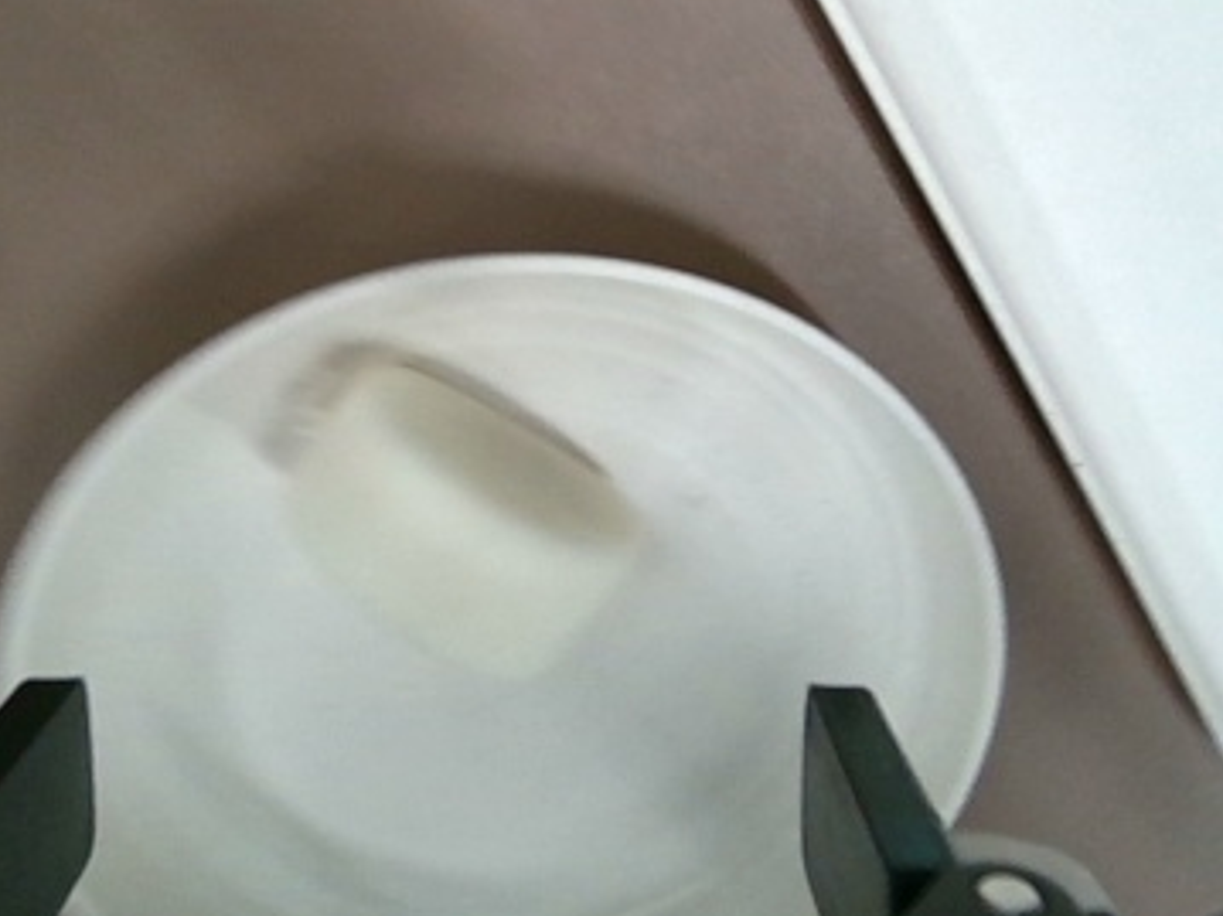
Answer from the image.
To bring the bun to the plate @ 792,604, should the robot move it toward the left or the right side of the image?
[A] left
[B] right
B
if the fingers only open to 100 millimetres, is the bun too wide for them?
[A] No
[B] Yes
A
